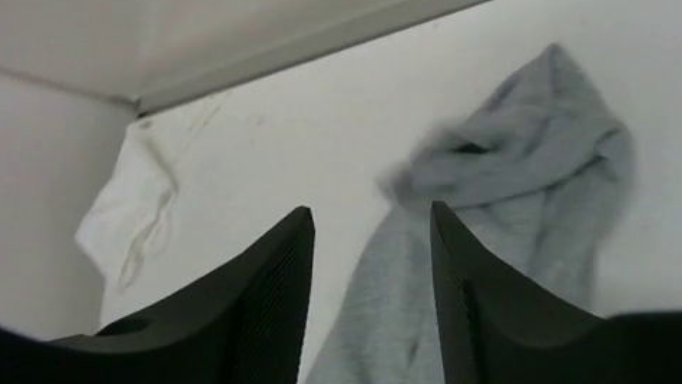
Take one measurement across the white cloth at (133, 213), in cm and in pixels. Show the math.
Physical size ≈ 16.0 cm
Edge pixels: (103, 274), (161, 158)
Size in the image = sqrt((161 - 103)^2 + (274 - 158)^2) = 130 px
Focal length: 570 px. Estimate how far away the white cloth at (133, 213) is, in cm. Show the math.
Depth = focal length * physical size / size in the image = 570 * 16.0 / 130 = 70.2 cm
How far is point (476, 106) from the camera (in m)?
0.386
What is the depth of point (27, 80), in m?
0.716
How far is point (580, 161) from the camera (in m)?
0.327
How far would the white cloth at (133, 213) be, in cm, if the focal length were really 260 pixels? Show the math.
Depth = focal length * physical size / size in the image = 260 * 16.0 / 130 = 32.0 cm
